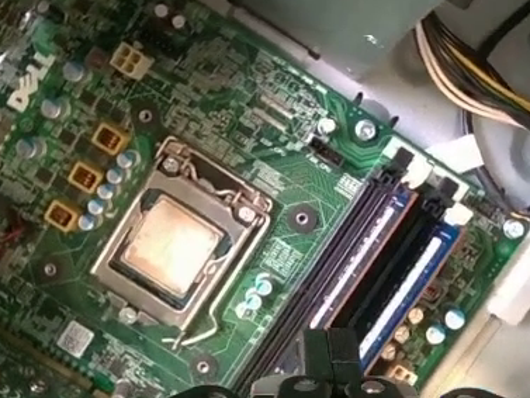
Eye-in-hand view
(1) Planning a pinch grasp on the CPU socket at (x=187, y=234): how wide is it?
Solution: Something like 5.1 centimeters.
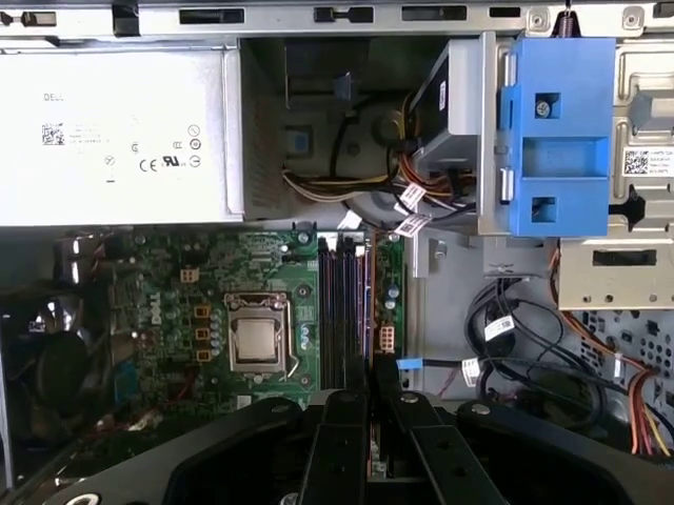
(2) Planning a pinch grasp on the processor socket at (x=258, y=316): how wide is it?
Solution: Something like 5.0 centimeters.
